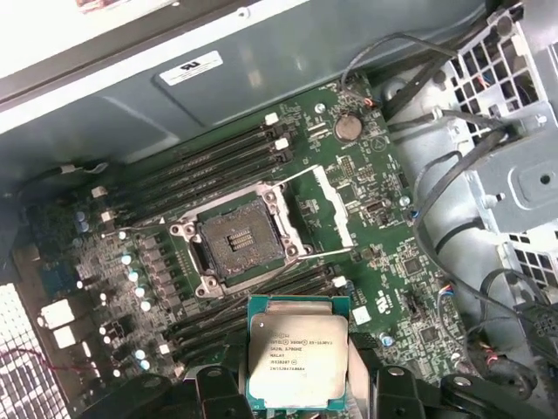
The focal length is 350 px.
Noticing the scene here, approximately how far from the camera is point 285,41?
183 millimetres

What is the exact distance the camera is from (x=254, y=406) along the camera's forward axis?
14.7 cm

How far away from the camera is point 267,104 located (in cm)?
27.4

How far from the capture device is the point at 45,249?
10.98 inches

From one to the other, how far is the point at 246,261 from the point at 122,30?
7.37 inches

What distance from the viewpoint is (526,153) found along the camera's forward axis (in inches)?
7.65

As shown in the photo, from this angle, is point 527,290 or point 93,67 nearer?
point 93,67

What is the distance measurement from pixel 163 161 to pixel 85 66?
0.491 ft

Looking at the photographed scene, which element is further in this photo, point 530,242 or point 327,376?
point 530,242

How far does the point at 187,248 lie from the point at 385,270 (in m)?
0.165

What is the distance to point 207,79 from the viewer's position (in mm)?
190

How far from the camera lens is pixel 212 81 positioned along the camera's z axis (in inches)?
7.70

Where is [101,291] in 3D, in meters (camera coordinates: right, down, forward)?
(-0.150, 0.065, 0.289)

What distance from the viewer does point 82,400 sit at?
0.268 meters

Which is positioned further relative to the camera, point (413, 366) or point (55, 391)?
point (413, 366)

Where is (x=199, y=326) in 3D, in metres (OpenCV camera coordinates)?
(-0.066, 0.094, 0.285)

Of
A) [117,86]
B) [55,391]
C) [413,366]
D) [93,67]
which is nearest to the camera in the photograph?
[93,67]

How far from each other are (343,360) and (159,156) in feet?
0.715

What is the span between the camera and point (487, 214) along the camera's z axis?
0.200 metres

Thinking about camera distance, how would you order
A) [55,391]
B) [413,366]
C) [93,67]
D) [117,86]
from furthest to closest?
[413,366], [55,391], [117,86], [93,67]

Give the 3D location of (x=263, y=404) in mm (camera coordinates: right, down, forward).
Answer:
(-7, 82, 148)

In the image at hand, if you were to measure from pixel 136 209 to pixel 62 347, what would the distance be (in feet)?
0.403

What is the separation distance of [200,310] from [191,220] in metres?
0.075
